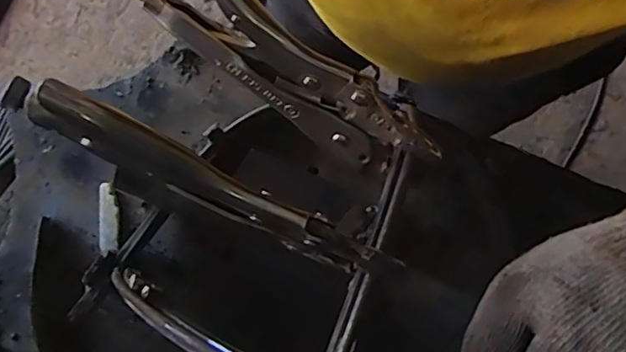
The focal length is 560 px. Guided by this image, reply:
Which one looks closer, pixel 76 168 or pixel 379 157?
pixel 379 157

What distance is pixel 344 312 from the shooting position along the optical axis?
0.260m

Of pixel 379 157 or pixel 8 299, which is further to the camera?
pixel 8 299

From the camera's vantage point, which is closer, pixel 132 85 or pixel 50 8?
pixel 132 85

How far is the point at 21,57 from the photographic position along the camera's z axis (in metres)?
1.227

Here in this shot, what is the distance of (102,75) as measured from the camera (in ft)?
4.068

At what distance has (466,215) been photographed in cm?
38.7

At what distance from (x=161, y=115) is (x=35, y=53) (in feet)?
3.393

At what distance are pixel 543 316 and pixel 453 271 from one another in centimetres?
14.5

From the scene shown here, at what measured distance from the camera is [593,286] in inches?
9.00

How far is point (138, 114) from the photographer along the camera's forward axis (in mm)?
380

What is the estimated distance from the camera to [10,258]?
35.8 centimetres

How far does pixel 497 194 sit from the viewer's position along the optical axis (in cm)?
38.5

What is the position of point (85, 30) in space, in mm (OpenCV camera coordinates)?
(-521, -332, 1254)

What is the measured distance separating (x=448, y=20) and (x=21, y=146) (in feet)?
0.921

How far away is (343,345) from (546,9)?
18.4cm

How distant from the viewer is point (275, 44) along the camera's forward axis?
26.5 cm

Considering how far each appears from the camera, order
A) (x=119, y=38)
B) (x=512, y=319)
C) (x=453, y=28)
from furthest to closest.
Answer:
(x=119, y=38) → (x=453, y=28) → (x=512, y=319)

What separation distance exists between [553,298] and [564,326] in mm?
12

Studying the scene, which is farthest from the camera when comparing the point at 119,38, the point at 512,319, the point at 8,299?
the point at 119,38

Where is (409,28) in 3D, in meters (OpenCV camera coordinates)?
(0.053, -0.082, 0.312)

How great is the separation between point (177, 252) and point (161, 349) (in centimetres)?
6.2

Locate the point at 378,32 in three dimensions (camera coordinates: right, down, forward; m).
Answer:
(0.039, -0.086, 0.336)
